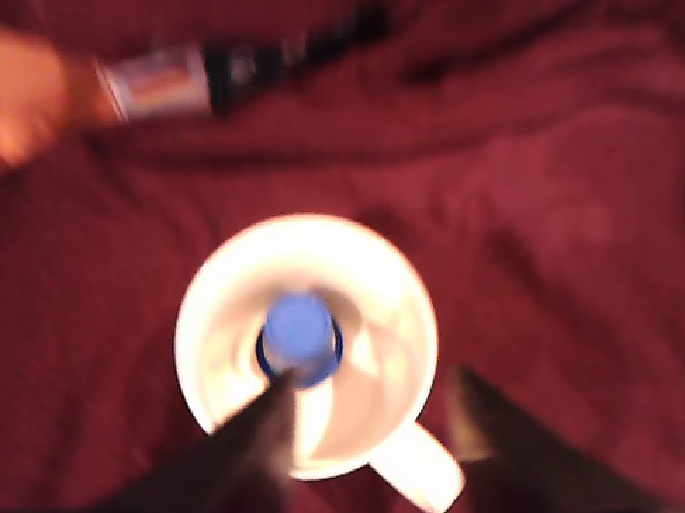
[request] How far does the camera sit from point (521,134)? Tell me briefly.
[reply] Around 32.4 centimetres.
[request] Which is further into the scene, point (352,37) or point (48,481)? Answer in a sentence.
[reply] Point (352,37) is farther.
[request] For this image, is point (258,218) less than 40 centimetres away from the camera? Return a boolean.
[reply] True
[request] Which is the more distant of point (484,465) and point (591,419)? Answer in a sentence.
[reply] The farther one is point (591,419).
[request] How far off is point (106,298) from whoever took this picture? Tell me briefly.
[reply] Somewhere near 27.8 centimetres.
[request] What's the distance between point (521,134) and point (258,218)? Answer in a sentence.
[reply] They're about 14.1 centimetres apart.
